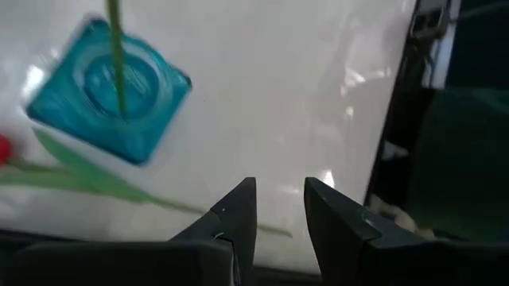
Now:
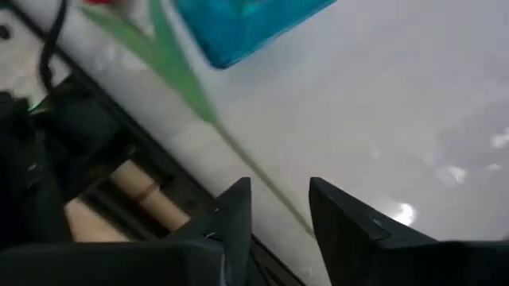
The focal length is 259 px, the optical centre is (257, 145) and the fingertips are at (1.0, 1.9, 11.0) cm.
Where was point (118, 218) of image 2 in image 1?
out of view
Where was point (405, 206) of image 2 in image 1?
[328, 173]
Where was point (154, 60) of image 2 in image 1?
[72, 183]
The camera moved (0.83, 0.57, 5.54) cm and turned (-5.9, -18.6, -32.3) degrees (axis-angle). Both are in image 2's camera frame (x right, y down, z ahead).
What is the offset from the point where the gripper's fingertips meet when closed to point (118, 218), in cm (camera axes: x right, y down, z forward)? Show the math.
Same point in image 1: out of view, so can't triangulate
Depth ≈ 20.5 cm
Right of the camera = (x - centre x) * depth / focal length = (118 - 257) * 20.5 / 259 = -11.0 cm
Down from the camera = (y - centre y) * depth / focal length = (218 - 145) * 20.5 / 259 = 5.8 cm
From the fingertips = (right, down, depth) - fingertips = (-11.0, 5.8, 20.5) - (1.0, 1.9, 11.0) = (-12.0, 3.9, 9.5) cm
Between the fingers? no
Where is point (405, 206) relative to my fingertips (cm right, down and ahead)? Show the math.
Same point in image 1: (328, 173)
Lens distortion: small
Without the rotation = (328, 173) rotated by (5.9, 18.6, 32.3) degrees = (401, 212)
Parallax in y = 212 - 206 = 6 px, too small to triangulate
Depth ≈ 26.1 cm
Right of the camera ≈ 15.1 cm
Down from the camera ≈ 6.3 cm
From the fingertips = (right, down, depth) - fingertips = (15.1, 6.3, 26.1) - (1.0, 1.9, 11.0) = (14.1, 4.4, 15.1) cm
Between the fingers? no
